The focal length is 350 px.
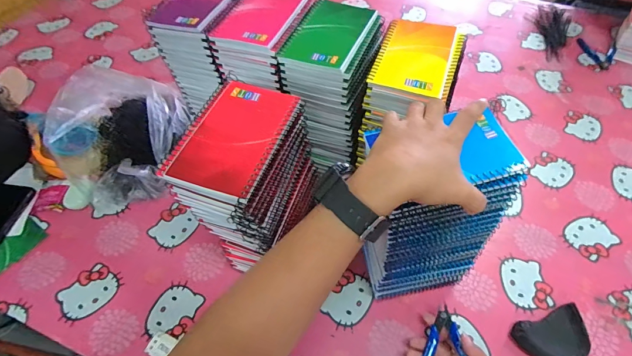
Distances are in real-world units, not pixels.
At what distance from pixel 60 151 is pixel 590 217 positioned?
958mm

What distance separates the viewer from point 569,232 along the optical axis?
0.568 meters

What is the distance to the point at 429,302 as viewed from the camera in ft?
1.693

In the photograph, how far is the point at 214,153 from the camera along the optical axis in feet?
1.149

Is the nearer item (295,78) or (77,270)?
(295,78)

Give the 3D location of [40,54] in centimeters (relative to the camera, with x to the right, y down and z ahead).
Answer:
(-74.0, -33.2, 101.8)

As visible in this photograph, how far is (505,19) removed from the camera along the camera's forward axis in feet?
3.227

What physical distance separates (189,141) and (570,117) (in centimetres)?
78.6

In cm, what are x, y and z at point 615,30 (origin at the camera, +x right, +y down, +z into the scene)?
(82.0, -40.5, 89.3)

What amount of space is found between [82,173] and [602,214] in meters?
0.949

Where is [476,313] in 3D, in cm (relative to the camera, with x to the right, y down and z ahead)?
(24.3, 20.4, 50.2)

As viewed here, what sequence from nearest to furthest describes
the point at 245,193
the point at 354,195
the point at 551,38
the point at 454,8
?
the point at 354,195
the point at 245,193
the point at 551,38
the point at 454,8

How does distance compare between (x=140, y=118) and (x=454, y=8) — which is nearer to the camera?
(x=140, y=118)

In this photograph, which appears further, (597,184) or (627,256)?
(597,184)

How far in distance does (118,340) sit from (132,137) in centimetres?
38.4

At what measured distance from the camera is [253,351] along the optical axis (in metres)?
0.271

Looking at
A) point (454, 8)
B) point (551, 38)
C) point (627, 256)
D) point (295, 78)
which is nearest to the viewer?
point (295, 78)

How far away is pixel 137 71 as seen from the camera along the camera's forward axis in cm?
99.3

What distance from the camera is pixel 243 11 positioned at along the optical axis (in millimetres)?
504

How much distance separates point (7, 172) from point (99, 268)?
0.345 metres

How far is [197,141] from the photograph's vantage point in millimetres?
359

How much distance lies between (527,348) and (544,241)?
0.621 ft

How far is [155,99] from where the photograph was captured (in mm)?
707
